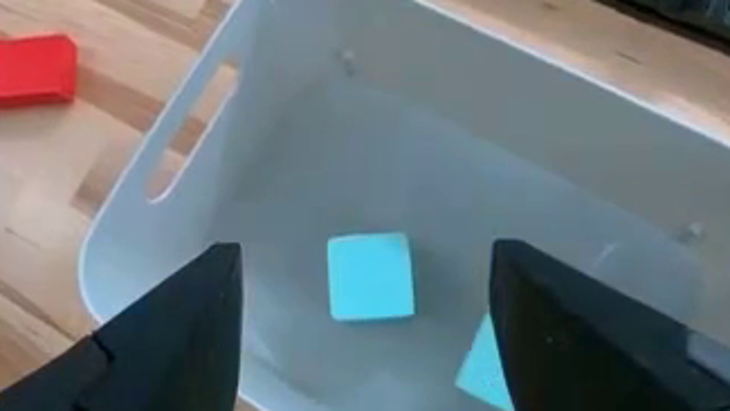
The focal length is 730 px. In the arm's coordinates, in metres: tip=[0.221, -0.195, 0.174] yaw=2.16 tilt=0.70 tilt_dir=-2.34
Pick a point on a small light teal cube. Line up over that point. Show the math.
Small light teal cube: at (369, 257)
Where the gripper would land: (416, 345)
Error right in the image ≈ -0.014 m
Error up in the image ≈ 0.029 m
Image right, in the arm's axes = (cos(yaw), sin(yaw)) = (cos(2.16), sin(2.16)) = (-0.556, 0.831)
Image up, in the arm's axes = (-sin(yaw), cos(yaw)) = (-0.831, -0.556)
Move = error right * image right + error up * image up = -0.014 * (-0.556, 0.831) + 0.029 * (-0.831, -0.556) = (-0.016, -0.028) m
Goal = tip + move = (0.221, -0.195) + (-0.016, -0.028) = (0.205, -0.223) m
Distance to move = sqrt((-0.016)^2 + (-0.028)^2) = 0.032 m
Lined up to begin with (within 0.02 m)? 0.032 >= 0.02, so no
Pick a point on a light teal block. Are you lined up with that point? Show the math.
Light teal block: at (479, 378)
Where the gripper would land: (416, 345)
Error right in the image ≈ 0.023 m
Error up in the image ≈ -0.012 m
Image right, in the arm's axes = (cos(yaw), sin(yaw)) = (cos(2.16), sin(2.16)) = (-0.556, 0.831)
Image up, in the arm's axes = (-sin(yaw), cos(yaw)) = (-0.831, -0.556)
Move = error right * image right + error up * image up = 0.023 * (-0.556, 0.831) + (-0.012) * (-0.831, -0.556) = (-0.003, 0.026) m
Goal = tip + move = (0.221, -0.195) + (-0.003, 0.026) = (0.218, -0.169) m
Distance to move = sqrt((-0.003)^2 + 0.026^2) = 0.026 m
Lined up (within 0.02 m)? 0.026 >= 0.02, so no
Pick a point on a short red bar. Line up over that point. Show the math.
Short red bar: at (1, 75)
Where the gripper would land: (416, 345)
Error right in the image ≈ -0.180 m
Error up in the image ≈ 0.118 m
Image right, in the arm's axes = (cos(yaw), sin(yaw)) = (cos(2.16), sin(2.16)) = (-0.556, 0.831)
Image up, in the arm's axes = (-sin(yaw), cos(yaw)) = (-0.831, -0.556)
Move = error right * image right + error up * image up = -0.180 * (-0.556, 0.831) + 0.118 * (-0.831, -0.556) = (0.002, -0.215) m
Goal = tip + move = (0.221, -0.195) + (0.002, -0.215) = (0.223, -0.410) m
Distance to move = sqrt(0.002^2 + (-0.215)^2) = 0.215 m
Lined up to begin with (within 0.02 m)? 0.215 >= 0.02, so no
